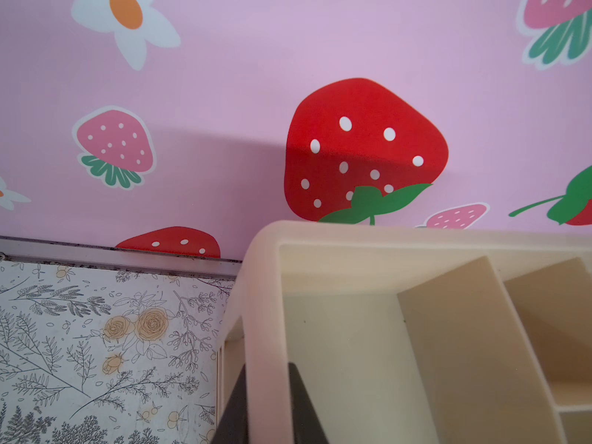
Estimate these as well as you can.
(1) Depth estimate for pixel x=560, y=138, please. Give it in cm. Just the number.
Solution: 25.5
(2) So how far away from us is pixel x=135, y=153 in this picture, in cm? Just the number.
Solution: 23.1
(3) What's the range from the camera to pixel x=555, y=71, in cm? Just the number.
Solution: 21.1
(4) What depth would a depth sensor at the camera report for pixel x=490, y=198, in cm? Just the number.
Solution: 31.1
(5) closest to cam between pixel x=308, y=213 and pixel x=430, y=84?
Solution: pixel x=430, y=84
